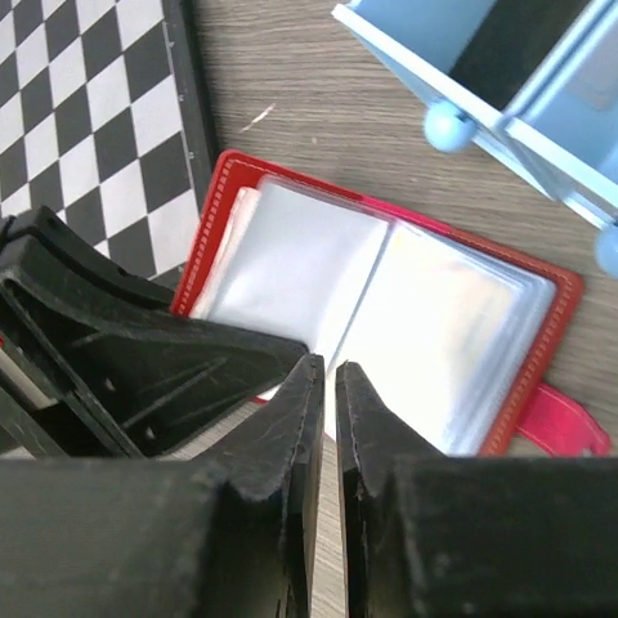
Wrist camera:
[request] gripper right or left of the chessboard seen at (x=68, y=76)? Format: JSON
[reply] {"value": "right"}
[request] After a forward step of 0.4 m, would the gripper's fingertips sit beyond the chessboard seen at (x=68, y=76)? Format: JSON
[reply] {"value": true}
